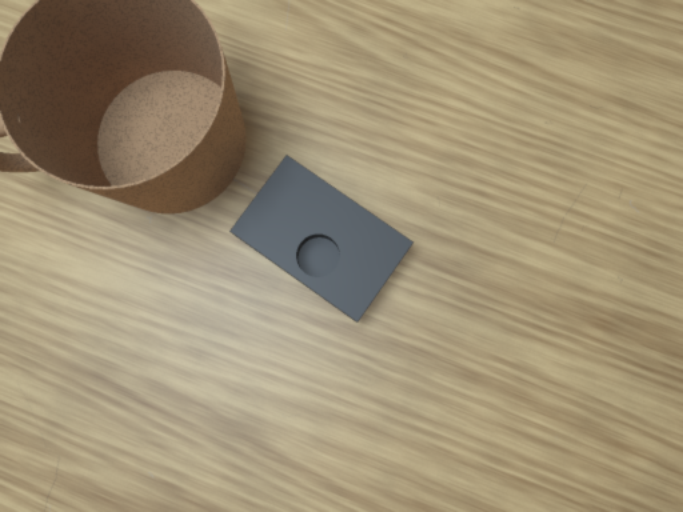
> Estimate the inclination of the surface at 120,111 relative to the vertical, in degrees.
90
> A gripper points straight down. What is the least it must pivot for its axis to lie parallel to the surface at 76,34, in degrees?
4
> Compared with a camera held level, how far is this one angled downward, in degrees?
83
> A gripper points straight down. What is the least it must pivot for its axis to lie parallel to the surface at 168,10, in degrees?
4
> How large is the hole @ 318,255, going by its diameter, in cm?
2.3
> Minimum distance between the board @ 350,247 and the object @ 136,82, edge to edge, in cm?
1.9
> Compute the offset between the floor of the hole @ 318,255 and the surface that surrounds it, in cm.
1.2
